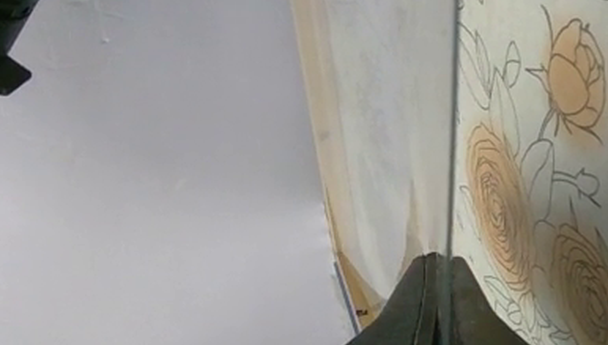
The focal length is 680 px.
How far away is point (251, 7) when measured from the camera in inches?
22.64

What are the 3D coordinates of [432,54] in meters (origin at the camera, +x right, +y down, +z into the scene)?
(0.034, -0.031, 0.176)

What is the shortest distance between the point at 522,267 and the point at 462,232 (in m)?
0.044

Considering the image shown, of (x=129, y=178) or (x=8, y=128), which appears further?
(x=129, y=178)

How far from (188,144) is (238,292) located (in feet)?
0.693

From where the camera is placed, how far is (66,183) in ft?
2.163

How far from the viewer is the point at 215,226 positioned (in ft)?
2.362

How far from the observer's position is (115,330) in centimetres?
78.2

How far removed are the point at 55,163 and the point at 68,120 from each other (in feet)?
0.150

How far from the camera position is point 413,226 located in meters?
0.255

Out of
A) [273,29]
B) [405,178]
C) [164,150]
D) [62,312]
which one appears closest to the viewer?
[405,178]

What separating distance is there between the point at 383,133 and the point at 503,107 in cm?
13.5

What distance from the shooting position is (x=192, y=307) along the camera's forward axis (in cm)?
78.8

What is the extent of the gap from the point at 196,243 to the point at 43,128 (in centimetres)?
18.8

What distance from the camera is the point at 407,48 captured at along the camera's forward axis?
0.202 m

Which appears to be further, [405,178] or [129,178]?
[129,178]

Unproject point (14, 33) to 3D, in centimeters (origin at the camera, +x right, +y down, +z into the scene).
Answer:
(-15.7, -7.7, 42.0)

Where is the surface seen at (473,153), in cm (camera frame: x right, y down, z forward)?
(4.1, -0.5, 16.0)

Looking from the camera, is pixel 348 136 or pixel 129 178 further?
pixel 129 178

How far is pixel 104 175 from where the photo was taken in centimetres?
66.1

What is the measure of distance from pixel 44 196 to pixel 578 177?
621 mm

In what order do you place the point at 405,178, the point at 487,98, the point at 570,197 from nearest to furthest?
the point at 570,197 < the point at 487,98 < the point at 405,178

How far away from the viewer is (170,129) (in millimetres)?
642
